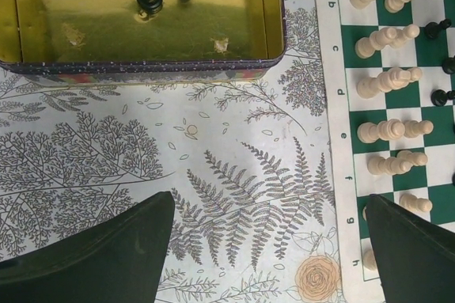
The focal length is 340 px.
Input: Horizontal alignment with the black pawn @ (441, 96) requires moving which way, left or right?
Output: Going by the photo, right.
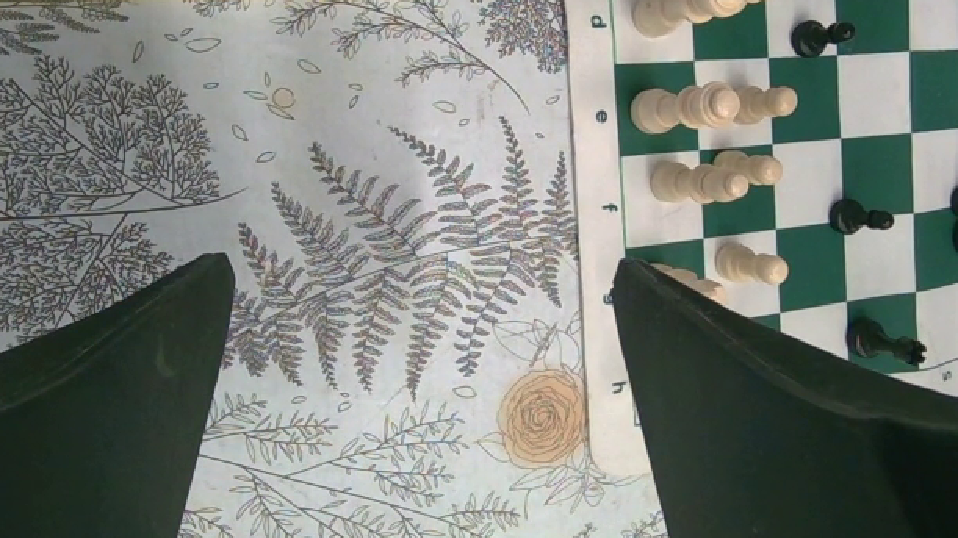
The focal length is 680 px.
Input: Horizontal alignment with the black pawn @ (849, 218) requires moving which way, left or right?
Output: Going by the photo, right.
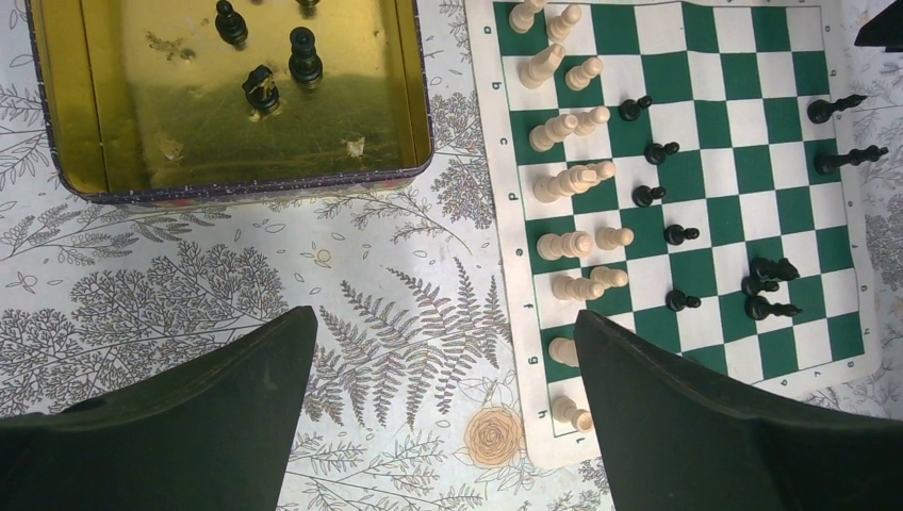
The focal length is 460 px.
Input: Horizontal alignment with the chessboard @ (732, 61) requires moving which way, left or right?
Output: Going by the photo, right.
